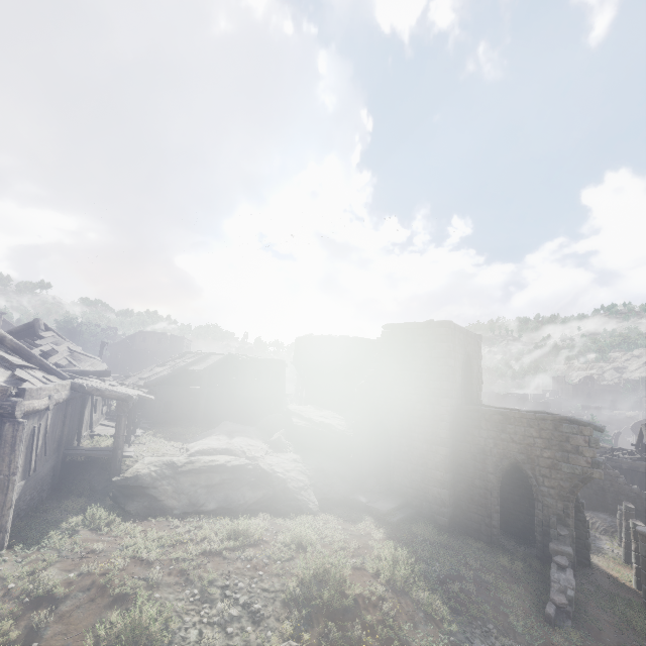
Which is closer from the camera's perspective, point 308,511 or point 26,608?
point 26,608

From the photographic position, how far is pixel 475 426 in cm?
1692

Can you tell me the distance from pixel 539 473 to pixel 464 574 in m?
6.01

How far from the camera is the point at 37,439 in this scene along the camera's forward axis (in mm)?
10984

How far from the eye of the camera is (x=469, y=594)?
11.0m

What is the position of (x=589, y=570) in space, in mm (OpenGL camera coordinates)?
(12993, -12059, -15719)

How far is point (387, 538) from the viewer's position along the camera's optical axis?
13.6 meters

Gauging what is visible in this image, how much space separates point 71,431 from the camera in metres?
14.6

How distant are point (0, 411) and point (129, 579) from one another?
5839 mm

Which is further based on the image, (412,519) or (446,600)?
(412,519)

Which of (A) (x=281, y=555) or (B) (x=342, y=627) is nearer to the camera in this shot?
(B) (x=342, y=627)

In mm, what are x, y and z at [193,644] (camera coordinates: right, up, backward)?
(-2966, -7352, -7387)

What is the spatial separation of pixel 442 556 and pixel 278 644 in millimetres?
7857

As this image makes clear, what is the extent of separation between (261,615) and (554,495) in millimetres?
13282

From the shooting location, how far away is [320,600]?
29.9 feet

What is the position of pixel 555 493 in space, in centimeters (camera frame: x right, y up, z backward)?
(1034, -756, -1435)

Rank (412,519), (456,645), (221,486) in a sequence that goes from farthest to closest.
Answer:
(412,519) > (221,486) > (456,645)

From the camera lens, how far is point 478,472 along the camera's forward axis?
1645 cm

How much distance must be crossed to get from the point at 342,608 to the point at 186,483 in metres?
8.17

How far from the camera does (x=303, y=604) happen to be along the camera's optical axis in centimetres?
897

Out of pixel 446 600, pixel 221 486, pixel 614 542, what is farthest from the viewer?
pixel 614 542

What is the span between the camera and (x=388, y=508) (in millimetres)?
16062

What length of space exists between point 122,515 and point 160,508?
1.30 meters
